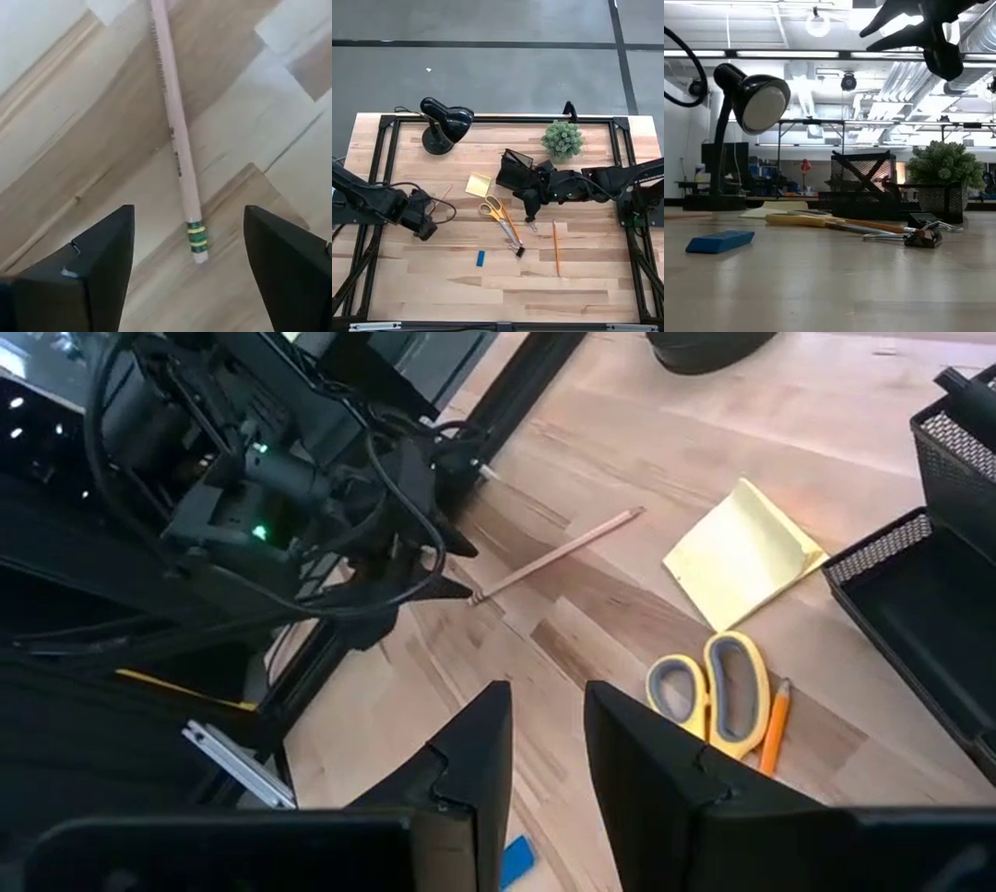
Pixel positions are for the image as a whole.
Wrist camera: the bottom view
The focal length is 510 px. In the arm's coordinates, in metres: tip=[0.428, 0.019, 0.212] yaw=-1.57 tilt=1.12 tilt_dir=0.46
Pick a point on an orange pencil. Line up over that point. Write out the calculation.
Orange pencil: pixel (774, 720)
Where the gripper would land: (831, 830)
Gap right in the image ≈ -0.009 m
Gap up in the image ≈ 0.056 m
Image right, in the arm's axes = (cos(yaw), sin(yaw)) = (cos(-1.57), sin(-1.57)) = (0.001, -1.000)
Image up, in the arm's axes = (-sin(yaw), cos(yaw)) = (1.000, 0.001)
Move = gap right × image right + gap up × image up = -0.009 × (0.001, -1.000) + 0.056 × (1.000, 0.001) = (0.056, 0.009) m
Target = tip + move = (0.428, 0.019) + (0.056, 0.009) = (0.484, 0.028) m
Length of the move = √(0.056² + 0.009²) = 0.057 m
Lined up to begin with (within 0.02 m)? 0.057 ≥ 0.02, so no
